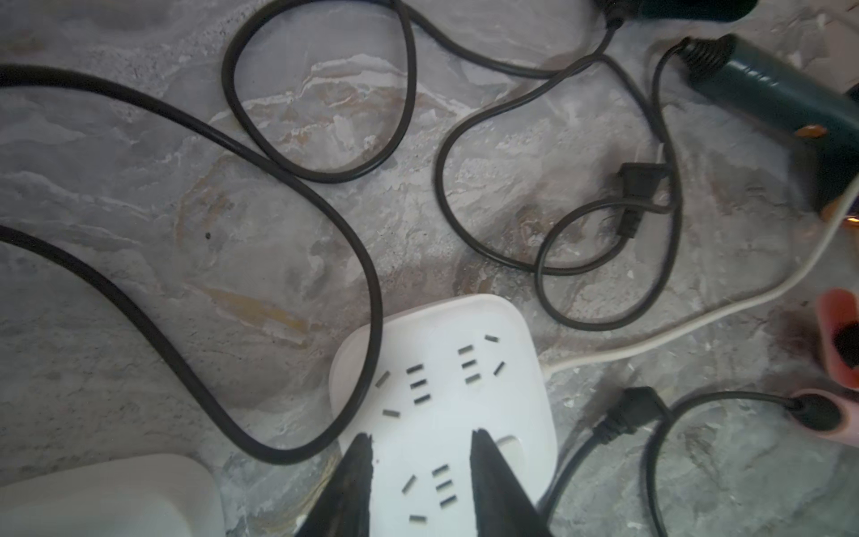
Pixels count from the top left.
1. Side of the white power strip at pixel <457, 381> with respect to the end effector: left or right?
right
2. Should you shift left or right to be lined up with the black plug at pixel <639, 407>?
right
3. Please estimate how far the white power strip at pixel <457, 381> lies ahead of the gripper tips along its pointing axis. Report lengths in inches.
1.4
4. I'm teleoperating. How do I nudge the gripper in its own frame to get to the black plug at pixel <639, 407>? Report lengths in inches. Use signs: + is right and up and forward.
(4.9, -2.1, 2.3)
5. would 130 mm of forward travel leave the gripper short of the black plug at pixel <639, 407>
No
